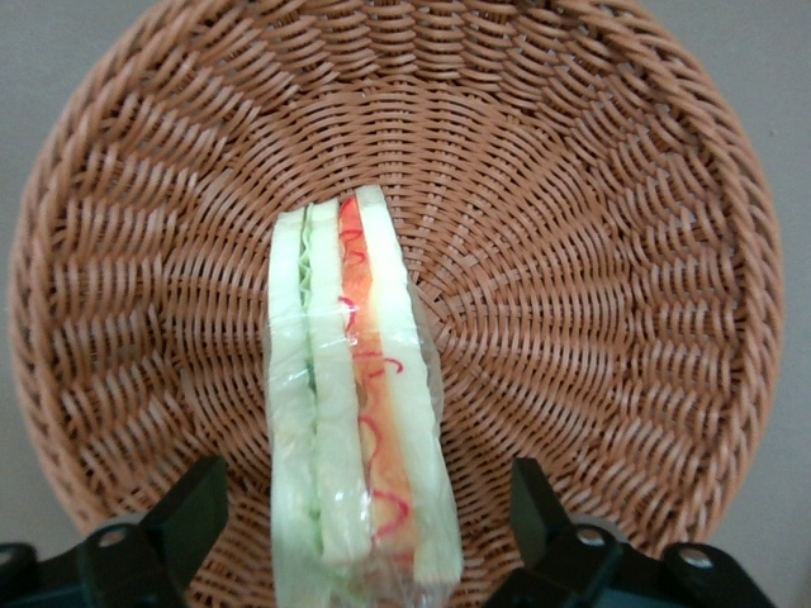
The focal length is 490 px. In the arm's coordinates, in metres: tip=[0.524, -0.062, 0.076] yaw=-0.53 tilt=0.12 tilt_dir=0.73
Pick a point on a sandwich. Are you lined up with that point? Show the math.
Sandwich: at (354, 405)
Where the gripper would land: (372, 467)
Error right in the image ≈ -0.003 m
Error up in the image ≈ 0.027 m
Image right, in the arm's axes = (cos(yaw), sin(yaw)) = (cos(-0.53), sin(-0.53)) = (0.863, -0.506)
Image up, in the arm's axes = (-sin(yaw), cos(yaw)) = (0.506, 0.863)
Move = error right × image right + error up × image up = -0.003 × (0.863, -0.506) + 0.027 × (0.506, 0.863) = (0.011, 0.025) m
Target = tip + move = (0.524, -0.062) + (0.011, 0.025) = (0.535, -0.037) m
Distance to move = √(0.011² + 0.025²) = 0.027 m
Lined up (within 0.02 m)? 0.027 ≥ 0.02, so no
